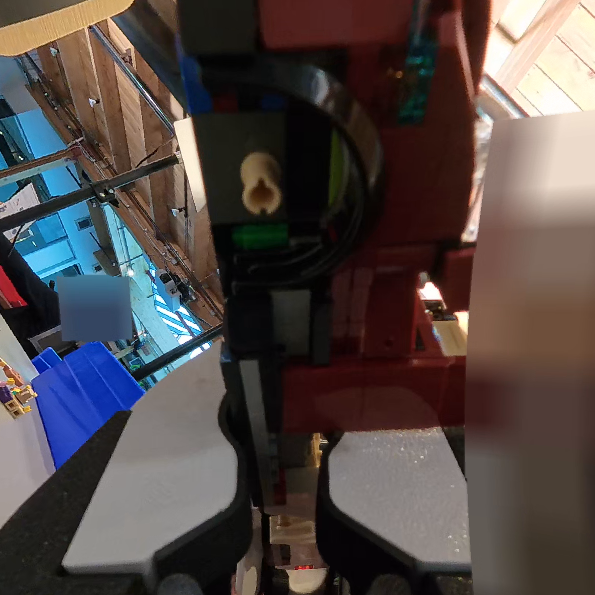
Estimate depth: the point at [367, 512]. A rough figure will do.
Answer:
around 6 centimeters
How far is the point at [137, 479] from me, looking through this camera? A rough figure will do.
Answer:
around 7 centimeters
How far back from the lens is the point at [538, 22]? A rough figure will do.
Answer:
around 198 centimeters
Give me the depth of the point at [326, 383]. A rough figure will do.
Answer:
around 8 centimeters
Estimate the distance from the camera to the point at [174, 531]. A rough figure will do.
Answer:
around 6 centimeters
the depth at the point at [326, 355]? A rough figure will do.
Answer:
around 8 centimeters
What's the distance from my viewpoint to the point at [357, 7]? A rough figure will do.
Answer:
around 6 centimeters
